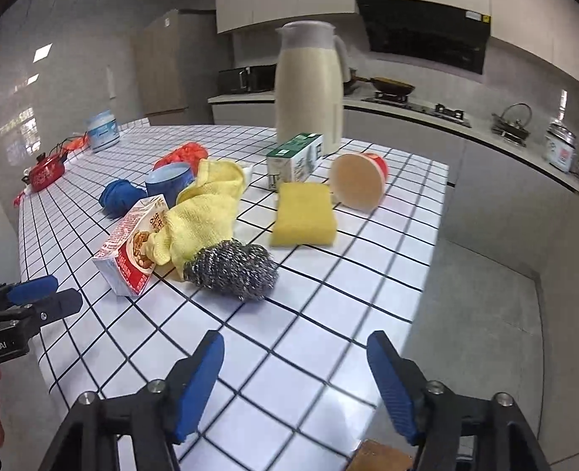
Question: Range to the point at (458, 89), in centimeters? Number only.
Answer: 139.5

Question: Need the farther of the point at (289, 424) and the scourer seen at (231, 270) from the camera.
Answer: scourer seen at (231, 270)

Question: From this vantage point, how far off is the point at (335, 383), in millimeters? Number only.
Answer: 146

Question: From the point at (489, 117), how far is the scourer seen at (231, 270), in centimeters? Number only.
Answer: 214.5

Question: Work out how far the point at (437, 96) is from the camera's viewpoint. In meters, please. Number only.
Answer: 1.525

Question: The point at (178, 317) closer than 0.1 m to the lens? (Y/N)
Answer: N.

